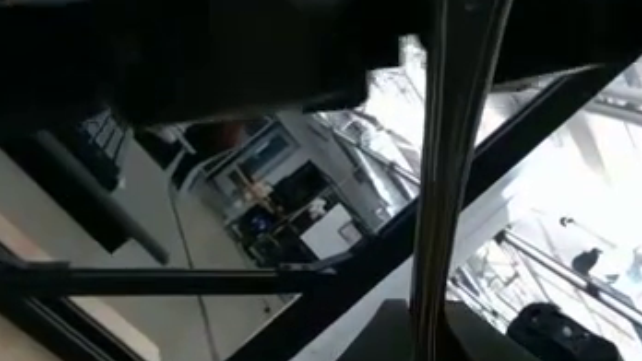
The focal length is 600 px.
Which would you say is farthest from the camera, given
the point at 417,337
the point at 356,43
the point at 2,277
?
the point at 2,277

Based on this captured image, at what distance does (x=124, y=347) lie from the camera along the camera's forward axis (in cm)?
62.1

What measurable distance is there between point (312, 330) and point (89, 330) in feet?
0.715

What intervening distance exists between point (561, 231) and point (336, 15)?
4719mm

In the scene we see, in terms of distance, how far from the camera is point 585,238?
14.282 feet

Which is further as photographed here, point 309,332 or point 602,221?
point 602,221

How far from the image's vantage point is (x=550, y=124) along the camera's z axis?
64.5 cm

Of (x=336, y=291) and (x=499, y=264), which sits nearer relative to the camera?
(x=336, y=291)

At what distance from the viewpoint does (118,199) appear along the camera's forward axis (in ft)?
2.755

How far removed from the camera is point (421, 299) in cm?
9.8

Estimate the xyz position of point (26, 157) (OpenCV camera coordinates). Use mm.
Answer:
(-363, -27, 771)

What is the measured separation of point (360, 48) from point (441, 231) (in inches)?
2.67

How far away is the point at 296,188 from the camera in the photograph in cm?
411.7

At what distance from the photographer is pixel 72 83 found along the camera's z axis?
0.140 m

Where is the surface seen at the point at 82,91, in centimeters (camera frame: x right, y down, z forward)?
(-5.4, -2.0, 14.1)

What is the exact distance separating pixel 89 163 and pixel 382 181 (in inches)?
131.94

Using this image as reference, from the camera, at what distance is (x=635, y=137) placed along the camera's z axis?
11.416 feet

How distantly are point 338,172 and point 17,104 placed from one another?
13.028 ft

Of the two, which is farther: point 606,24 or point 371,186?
point 371,186

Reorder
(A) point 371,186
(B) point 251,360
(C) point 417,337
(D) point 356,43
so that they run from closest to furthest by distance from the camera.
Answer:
(C) point 417,337 < (D) point 356,43 < (B) point 251,360 < (A) point 371,186

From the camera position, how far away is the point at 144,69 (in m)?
0.127

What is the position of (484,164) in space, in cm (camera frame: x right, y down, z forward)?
(17.7, -1.6, 63.5)
